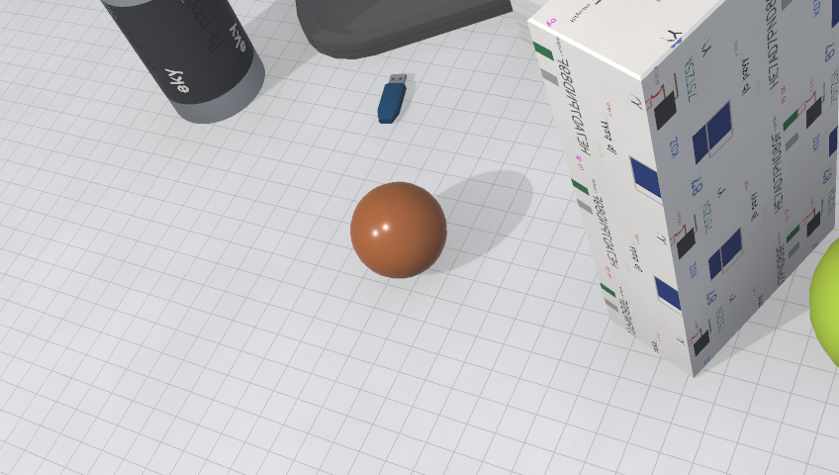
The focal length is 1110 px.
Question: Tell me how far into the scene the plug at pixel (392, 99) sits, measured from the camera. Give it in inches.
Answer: 20.6 inches.

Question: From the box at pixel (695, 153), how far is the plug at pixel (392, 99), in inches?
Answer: 9.0 inches.

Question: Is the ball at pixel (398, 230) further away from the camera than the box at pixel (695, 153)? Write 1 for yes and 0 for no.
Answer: 1

